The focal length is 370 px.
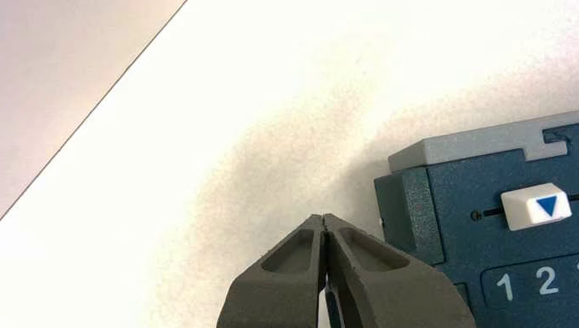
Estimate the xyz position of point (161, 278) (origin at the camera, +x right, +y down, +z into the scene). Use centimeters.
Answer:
(-8.4, 7.5, 24.4)

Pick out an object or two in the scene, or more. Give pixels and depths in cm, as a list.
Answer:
- white slider [536,206]: 13.2 cm

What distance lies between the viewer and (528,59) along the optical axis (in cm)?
23.7

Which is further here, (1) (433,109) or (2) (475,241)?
(1) (433,109)

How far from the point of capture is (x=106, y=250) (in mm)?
249

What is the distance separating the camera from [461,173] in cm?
14.7

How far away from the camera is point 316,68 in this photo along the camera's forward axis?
248 millimetres

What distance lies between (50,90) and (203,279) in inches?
6.49

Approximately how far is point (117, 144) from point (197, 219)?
0.251 ft

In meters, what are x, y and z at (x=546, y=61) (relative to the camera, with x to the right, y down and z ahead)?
(0.168, -0.067, 0.236)

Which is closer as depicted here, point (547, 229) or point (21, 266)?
point (547, 229)

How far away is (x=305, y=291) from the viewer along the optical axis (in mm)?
79

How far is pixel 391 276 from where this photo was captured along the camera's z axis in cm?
8.4

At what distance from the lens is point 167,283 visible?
244 mm

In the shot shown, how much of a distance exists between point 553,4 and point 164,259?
1.009ft

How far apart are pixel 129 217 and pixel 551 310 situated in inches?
9.31

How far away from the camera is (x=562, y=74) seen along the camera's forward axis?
0.767 feet
